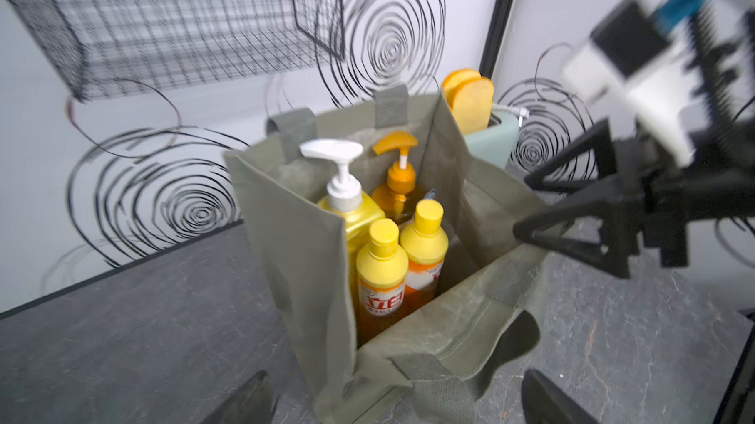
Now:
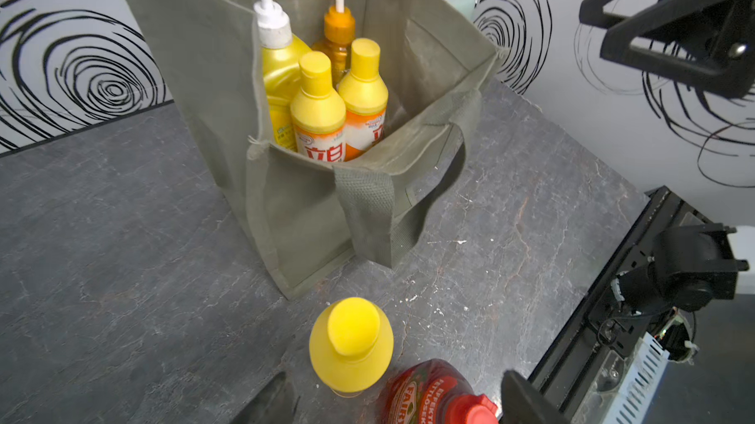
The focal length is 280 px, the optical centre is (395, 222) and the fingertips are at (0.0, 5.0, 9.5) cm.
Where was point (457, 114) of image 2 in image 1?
[525, 296]
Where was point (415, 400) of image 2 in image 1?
out of view
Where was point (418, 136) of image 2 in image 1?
[484, 312]
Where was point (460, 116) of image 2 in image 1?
[530, 300]
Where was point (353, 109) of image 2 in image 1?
[415, 260]
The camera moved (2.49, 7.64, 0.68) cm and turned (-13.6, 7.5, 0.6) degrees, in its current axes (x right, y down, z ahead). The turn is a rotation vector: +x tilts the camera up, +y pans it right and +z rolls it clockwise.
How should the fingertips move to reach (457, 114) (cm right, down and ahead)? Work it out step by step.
In image 1: (525, 296)
Lens distortion: small, but non-square pixels can throw off triangulation
Estimated depth ≈ 22.1 cm
Right of the camera ≈ 4.8 cm
Down from the camera ≈ -8.1 cm
From the fingertips = (right, down, depth) − fingertips = (4.8, -8.1, 22.1) − (0.0, 5.0, 9.5) = (4.8, -13.1, 12.6) cm
Between the fingers? no
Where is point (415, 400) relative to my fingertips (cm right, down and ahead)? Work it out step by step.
In image 1: out of view, so can't triangulate
Estimated depth ≈ 23.4 cm
Right of the camera ≈ 1.6 cm
Down from the camera ≈ 13.9 cm
From the fingertips = (right, down, depth) − fingertips = (1.6, 13.9, 23.4) − (0.0, 5.0, 9.5) = (1.6, 8.9, 13.9) cm
Between the fingers? no
